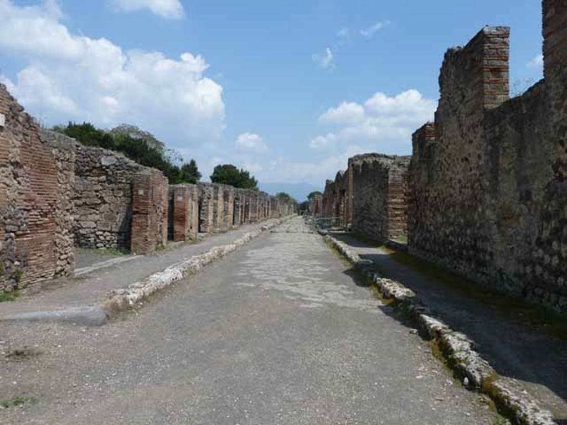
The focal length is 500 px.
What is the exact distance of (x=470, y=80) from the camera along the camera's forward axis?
8.66m

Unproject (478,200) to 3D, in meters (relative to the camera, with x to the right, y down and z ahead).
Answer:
(3.24, -0.21, 8.32)

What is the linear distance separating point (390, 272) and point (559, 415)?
252 inches

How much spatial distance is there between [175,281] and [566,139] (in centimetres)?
619

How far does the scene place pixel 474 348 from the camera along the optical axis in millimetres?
4355

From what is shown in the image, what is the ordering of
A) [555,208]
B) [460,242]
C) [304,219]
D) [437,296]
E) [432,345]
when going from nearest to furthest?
[432,345] < [555,208] < [437,296] < [460,242] < [304,219]

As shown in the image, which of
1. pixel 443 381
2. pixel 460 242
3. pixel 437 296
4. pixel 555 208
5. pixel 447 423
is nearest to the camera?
pixel 447 423

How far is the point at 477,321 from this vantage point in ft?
17.8

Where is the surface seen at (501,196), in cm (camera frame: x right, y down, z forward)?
(319, -23, 732)

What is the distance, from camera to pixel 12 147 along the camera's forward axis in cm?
682

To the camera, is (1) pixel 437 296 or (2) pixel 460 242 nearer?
(1) pixel 437 296

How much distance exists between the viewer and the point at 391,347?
191 inches

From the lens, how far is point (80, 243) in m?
12.8

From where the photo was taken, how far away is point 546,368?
12.7ft

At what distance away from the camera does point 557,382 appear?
359 cm

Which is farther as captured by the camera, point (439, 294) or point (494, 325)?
point (439, 294)

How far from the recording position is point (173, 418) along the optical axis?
3.15 meters

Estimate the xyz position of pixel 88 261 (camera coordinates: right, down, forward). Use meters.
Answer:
(-4.26, 1.07, 10.95)

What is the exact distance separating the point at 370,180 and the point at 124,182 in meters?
10.3

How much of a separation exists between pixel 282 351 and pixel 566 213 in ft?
11.3

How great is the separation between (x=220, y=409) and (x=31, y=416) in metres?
1.18

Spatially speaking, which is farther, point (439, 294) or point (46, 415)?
point (439, 294)

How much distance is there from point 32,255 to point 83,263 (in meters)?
3.36
